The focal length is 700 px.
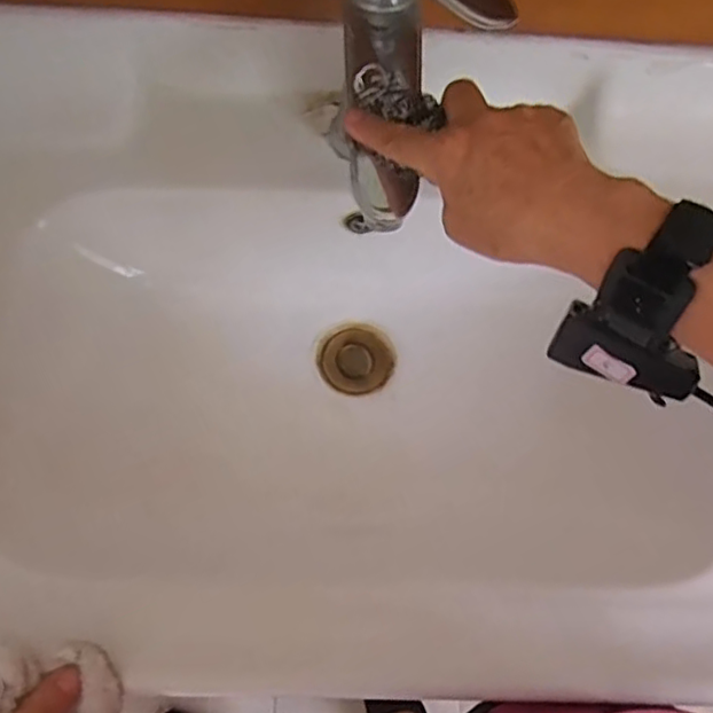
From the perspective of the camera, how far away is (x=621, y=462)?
0.539 m

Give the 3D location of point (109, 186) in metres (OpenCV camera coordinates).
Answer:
(-0.194, -0.134, 0.551)

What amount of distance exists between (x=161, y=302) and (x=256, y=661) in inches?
11.32

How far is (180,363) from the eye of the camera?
573 mm

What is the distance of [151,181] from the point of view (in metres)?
0.569

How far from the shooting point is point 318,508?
554 mm

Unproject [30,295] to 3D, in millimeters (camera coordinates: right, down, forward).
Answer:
(-239, -45, 513)

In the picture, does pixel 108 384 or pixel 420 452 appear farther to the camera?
pixel 420 452

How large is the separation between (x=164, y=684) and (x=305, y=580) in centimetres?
12.0

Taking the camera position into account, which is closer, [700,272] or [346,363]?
[700,272]

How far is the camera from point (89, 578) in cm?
45.6

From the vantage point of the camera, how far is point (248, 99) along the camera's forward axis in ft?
1.888

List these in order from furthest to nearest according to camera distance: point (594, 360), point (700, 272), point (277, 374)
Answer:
point (277, 374) → point (594, 360) → point (700, 272)

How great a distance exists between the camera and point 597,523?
0.514m

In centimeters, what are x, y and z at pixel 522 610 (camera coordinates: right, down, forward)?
(11.0, 16.8, 46.5)

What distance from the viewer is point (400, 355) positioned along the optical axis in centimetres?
63.9

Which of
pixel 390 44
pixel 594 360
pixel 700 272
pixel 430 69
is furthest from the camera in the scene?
pixel 430 69

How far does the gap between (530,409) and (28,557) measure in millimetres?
390

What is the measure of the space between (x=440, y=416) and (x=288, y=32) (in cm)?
33.7

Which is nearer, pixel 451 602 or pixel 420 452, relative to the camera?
pixel 451 602

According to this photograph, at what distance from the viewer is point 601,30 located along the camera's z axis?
0.528 m

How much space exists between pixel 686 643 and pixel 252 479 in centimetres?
32.2

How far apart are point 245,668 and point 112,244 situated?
32.9cm
